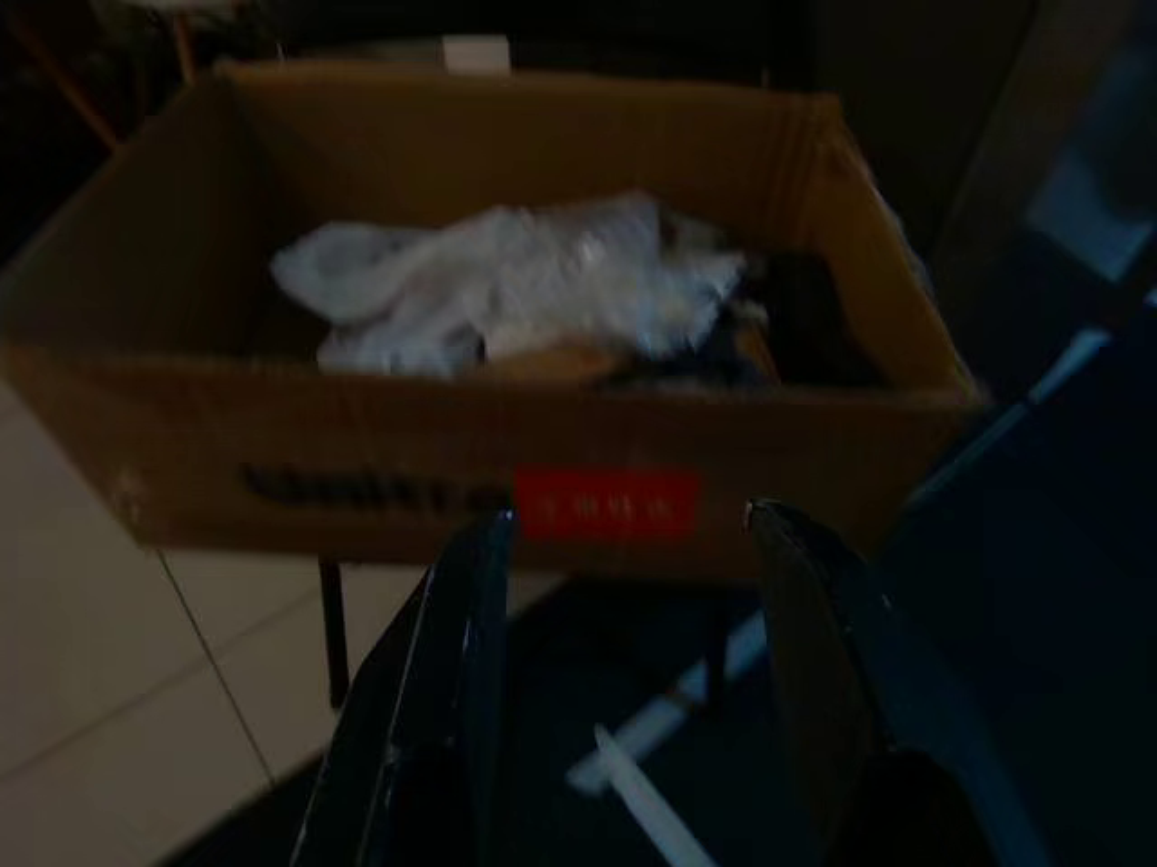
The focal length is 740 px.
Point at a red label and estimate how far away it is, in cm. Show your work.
Pixel: (601, 504)
Edge pixels: (514, 504), (698, 508)
Size in the image = √((698 - 514)² + (508 - 504)²) = 184 px
Physical size ≈ 9.7 cm
Distance = focal length × physical size / size in the image = 740 × 9.7 / 184 = 39.0 cm
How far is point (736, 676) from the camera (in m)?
0.802
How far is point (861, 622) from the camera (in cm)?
7.6
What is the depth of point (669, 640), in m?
0.827
